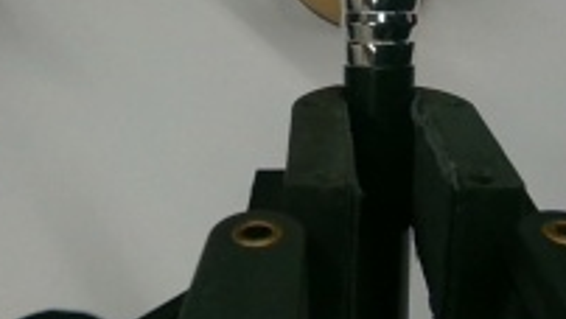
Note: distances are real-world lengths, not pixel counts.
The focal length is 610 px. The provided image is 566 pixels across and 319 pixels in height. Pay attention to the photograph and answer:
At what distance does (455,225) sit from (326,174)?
0.64 inches

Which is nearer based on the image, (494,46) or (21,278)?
(21,278)

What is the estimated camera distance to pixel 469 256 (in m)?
0.072

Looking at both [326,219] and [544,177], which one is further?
[544,177]

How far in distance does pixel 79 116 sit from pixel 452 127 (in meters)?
0.218

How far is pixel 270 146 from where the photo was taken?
0.817 feet

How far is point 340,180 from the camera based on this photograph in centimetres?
7.0

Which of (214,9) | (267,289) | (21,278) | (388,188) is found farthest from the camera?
(214,9)

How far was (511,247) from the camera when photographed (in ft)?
0.229

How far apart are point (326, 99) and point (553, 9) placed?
0.249m

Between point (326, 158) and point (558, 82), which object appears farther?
point (558, 82)

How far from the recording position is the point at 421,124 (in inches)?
3.24

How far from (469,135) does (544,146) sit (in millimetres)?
177

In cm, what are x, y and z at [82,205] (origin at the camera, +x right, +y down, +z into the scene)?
(-7.5, 1.7, 23.8)

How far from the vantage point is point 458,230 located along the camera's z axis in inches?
2.80

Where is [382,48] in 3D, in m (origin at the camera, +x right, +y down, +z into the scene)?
(0.013, -0.015, 0.079)

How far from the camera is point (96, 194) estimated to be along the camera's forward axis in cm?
24.1

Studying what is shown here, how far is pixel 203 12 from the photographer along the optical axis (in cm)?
31.2

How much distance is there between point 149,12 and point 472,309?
27.4 cm

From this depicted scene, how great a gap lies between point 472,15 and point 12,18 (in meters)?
0.236

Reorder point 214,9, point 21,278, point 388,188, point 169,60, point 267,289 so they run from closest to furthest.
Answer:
1. point 267,289
2. point 388,188
3. point 21,278
4. point 169,60
5. point 214,9

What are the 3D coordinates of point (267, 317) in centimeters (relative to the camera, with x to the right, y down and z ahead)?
(-0.1, 1.4, 5.6)

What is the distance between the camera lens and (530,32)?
0.925 feet
